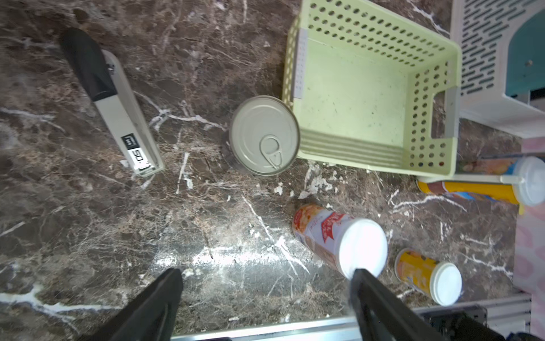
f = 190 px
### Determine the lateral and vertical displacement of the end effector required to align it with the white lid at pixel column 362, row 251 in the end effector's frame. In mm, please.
104 millimetres right; 78 millimetres down.

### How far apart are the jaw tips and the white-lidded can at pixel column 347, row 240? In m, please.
0.139 metres.

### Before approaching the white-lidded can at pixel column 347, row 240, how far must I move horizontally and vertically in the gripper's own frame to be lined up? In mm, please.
86 millimetres right; 66 millimetres down.

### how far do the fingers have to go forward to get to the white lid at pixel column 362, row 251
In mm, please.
84 millimetres.

